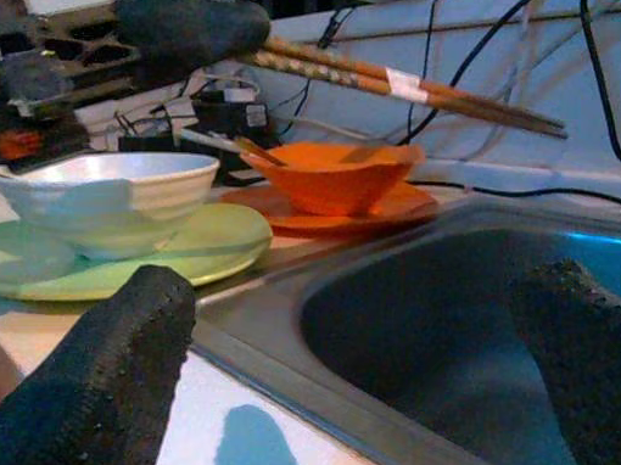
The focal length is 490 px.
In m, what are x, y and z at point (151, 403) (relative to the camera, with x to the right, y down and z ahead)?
(-0.025, 0.027, 0.078)

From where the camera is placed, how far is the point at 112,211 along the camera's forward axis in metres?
0.313

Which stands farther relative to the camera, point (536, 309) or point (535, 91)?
point (535, 91)

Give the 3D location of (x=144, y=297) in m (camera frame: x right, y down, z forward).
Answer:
(-0.028, 0.011, 0.083)

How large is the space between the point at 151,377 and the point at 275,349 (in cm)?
16.9

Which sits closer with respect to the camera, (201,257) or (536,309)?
(536,309)

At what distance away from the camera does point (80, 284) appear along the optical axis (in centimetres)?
31.0

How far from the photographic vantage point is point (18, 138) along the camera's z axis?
0.164 m

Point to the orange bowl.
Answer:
(335,173)

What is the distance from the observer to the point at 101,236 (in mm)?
330

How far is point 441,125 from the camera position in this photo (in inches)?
24.90

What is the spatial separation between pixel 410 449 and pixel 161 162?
0.339 m

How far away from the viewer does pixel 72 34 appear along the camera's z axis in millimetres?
163

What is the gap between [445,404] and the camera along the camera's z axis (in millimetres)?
446

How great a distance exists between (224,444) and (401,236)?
282mm

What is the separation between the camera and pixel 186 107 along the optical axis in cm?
81.0

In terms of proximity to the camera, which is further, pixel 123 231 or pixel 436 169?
pixel 436 169

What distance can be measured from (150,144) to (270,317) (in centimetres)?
43.8
